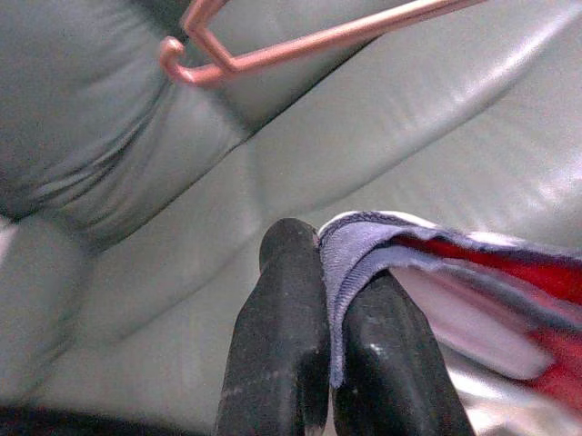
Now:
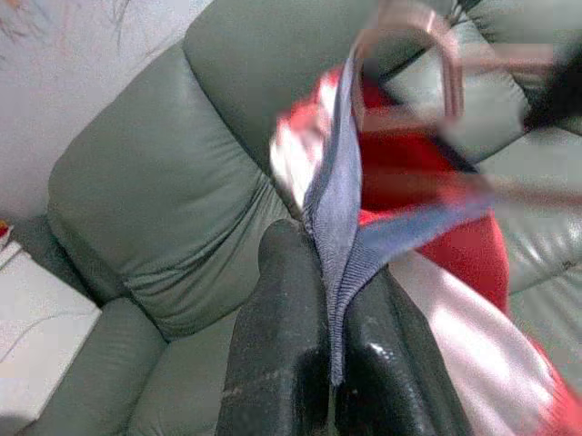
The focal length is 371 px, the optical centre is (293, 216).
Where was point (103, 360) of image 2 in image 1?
[22, 279]
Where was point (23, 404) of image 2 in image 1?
out of view
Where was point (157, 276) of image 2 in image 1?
[68, 180]
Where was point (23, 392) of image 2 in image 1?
out of view
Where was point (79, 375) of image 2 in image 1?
out of view
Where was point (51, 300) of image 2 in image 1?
out of view
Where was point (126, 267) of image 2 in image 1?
[27, 176]
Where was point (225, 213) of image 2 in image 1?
[135, 98]
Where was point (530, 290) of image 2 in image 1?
[465, 127]
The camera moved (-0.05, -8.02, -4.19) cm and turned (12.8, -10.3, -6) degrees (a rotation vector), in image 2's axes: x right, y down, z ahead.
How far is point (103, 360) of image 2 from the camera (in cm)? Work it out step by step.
Same point in image 1: (22, 279)
Lens distortion: small
Without the rotation = (22, 279) rotated by (-12.8, 10.3, 6) degrees = (94, 332)
Shift in y = 332 − 360 = -28 px
Pixels from centre = 332 − 216 = 116 px
Depth = (focal length × move down − pixels from centre × move ahead) ÷ shift = (371 × (-8.02) − 116 × (-4.19)) ÷ (-28) = (-2975.42 − (-486.04)) ÷ (-28) = -2489.38 ÷ (-28) = 88.9 cm
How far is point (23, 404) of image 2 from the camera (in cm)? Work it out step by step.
Same point in image 1: out of view, so can't triangulate
Depth ≈ 77.7 cm
